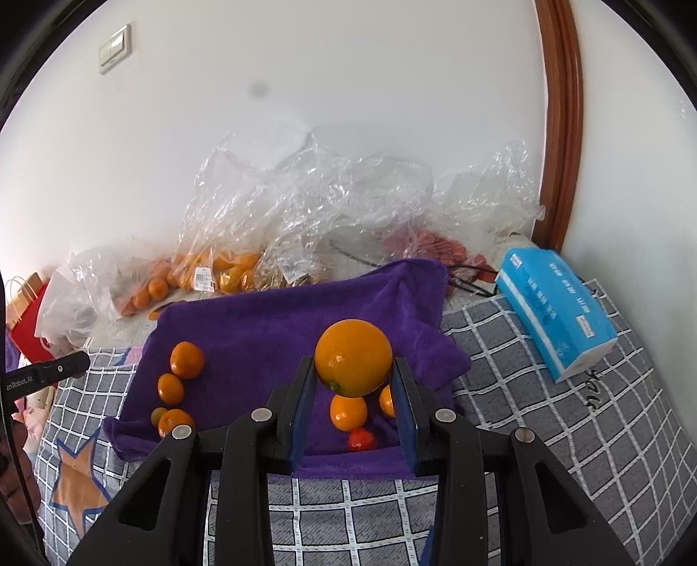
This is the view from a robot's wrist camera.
In this image, is the spot at (442,381) over 40 centimetres away from the camera?
no
In this image, is the spot at (346,517) over 30 centimetres away from the camera?
no
In this image, is the spot at (187,252) over 65 centimetres away from the camera?
no
In this image, is the spot at (456,176) over 50 centimetres away from the camera?
no
In this image, is the spot at (357,472) over 42 centimetres away from the camera?
no
In this image, is the spot at (464,335) over 10 centimetres away from the camera?
yes
